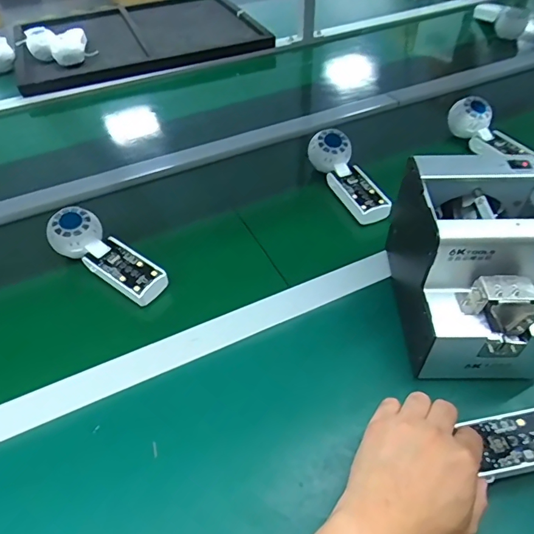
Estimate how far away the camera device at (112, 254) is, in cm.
54.1
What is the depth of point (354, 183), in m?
0.625
